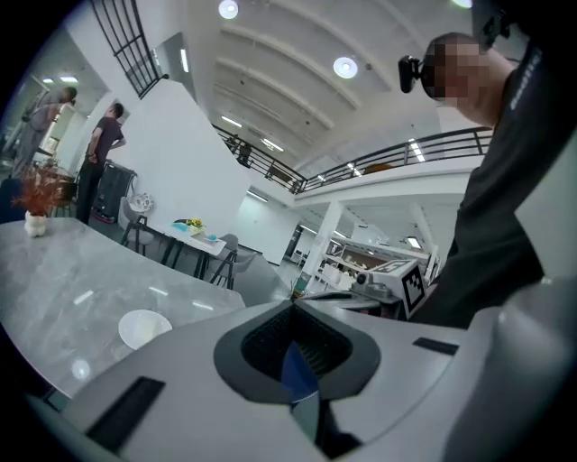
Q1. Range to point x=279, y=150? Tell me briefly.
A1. 6.79m from the camera.

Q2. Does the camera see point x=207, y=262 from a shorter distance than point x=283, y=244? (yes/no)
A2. yes

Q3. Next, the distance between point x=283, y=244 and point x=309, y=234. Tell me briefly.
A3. 1.28m

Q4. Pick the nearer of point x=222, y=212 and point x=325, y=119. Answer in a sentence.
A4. Point x=222, y=212 sits closer.

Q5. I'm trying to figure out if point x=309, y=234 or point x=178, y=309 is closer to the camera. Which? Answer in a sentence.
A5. It looks like point x=178, y=309 is nearer.

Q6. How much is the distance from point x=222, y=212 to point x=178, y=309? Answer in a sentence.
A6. I get 2.86m.

